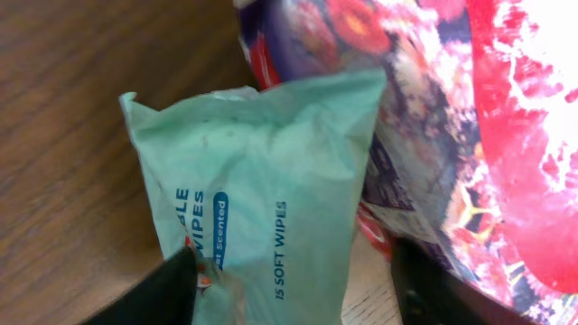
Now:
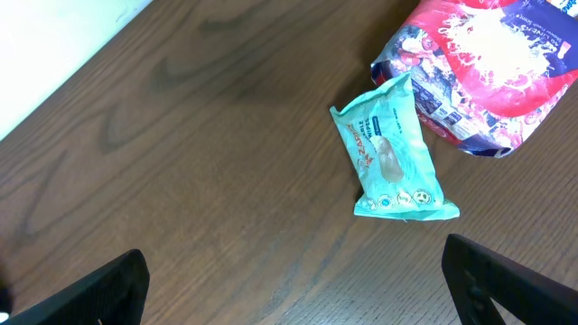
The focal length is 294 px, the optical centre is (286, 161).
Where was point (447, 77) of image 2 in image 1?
[456, 129]
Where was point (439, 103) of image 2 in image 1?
[405, 207]
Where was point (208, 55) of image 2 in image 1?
out of view
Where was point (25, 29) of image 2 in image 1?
out of view
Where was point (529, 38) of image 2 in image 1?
out of view
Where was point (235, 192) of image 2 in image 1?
out of view
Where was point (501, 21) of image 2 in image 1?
out of view
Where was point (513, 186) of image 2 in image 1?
out of view
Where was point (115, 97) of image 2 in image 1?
out of view
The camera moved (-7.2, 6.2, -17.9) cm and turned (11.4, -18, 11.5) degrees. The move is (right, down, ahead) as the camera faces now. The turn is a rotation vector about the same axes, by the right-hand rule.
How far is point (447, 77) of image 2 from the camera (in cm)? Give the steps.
In image 1: (456, 129)
Lens distortion: small
Without the rotation = (456, 129) rotated by (-11.4, 18, -11.5) degrees = (600, 134)
Disparity in x = 600 - 447 = 153 px
Pixels from centre = 600 - 286 = 314 px
Depth = (focal length * move right - pixels from centre * move ahead) / disparity = (294 * (-7.2) - 314 * (-17.9)) / 153 = (-2116.8 - (-5620.6)) / 153 = 3503.8 / 153 = 22.9 cm
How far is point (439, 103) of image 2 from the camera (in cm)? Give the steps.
In image 1: (405, 207)
Lens distortion: small
Without the rotation = (405, 207) rotated by (-11.4, 18, -11.5) degrees = (560, 244)
Disparity in y = 244 - 103 = 141 px
Pixels from centre = 244 - 161 = 83 px
Depth = (focal length * move down - pixels from centre * move ahead) / disparity = (294 * 6.2 - 83 * (-17.9)) / 141 = (1822.8 - (-1485.7)) / 141 = 3308.5 / 141 = 23.5 cm
